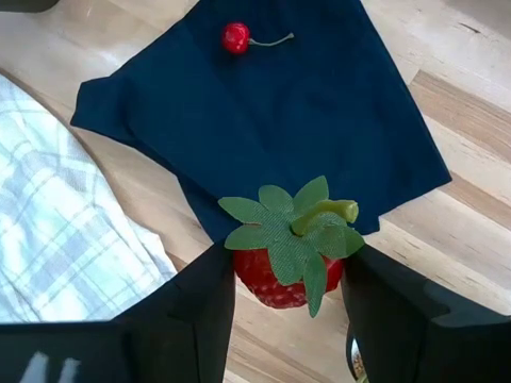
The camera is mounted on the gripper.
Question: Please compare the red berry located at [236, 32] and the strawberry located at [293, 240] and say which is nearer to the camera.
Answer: That would be the strawberry.

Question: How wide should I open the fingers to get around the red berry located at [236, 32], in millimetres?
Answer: Around 20 millimetres across.

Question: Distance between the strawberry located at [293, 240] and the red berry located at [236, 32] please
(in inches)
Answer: Around 8.3 inches.

